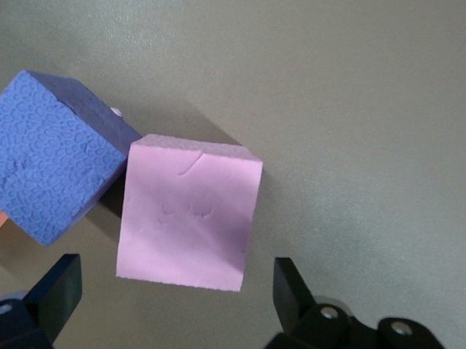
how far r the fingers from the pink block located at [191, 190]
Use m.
The pink block located at [191, 190] is 0.048 m away.

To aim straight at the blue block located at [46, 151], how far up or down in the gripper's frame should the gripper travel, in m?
I'd say 0.063 m up.

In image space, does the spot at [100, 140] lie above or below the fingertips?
The spot at [100, 140] appears above the fingertips in the shot.

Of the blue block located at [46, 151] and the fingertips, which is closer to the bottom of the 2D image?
The fingertips are closer to the bottom edge than the blue block located at [46, 151].

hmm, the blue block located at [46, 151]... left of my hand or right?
The blue block located at [46, 151]? left.

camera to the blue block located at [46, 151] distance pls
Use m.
Roughly 0.144 m.

